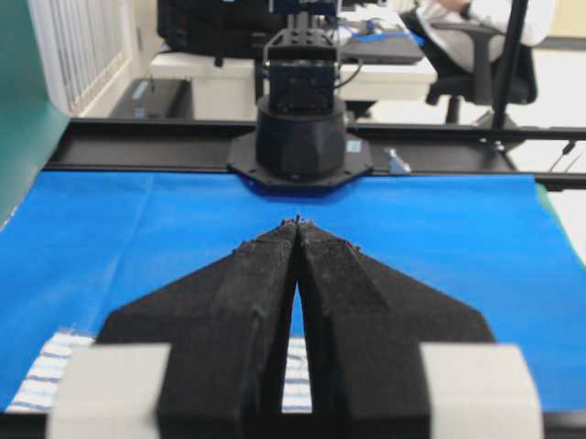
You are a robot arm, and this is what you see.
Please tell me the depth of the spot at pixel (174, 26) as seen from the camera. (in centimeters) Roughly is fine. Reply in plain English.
The depth of the spot at pixel (174, 26) is 142 cm.
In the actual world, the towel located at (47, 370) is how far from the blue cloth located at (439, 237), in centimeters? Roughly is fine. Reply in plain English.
Taking depth into account, the towel located at (47, 370) and the blue cloth located at (439, 237) are 44 cm apart.
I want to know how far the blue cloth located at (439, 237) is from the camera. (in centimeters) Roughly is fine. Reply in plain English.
The distance between the lens and the blue cloth located at (439, 237) is 69 cm.
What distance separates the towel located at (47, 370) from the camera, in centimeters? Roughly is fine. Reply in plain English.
Along the camera's viewing axis, the towel located at (47, 370) is 50 cm out.
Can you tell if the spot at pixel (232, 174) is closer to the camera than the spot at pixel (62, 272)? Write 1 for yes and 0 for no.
0
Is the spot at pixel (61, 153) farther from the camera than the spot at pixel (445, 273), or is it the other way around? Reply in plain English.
From the camera's viewpoint, the farther of the spot at pixel (61, 153) and the spot at pixel (445, 273) is the spot at pixel (61, 153).
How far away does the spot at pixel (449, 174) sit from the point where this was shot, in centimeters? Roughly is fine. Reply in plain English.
The camera's distance to the spot at pixel (449, 174) comes out to 83 cm.
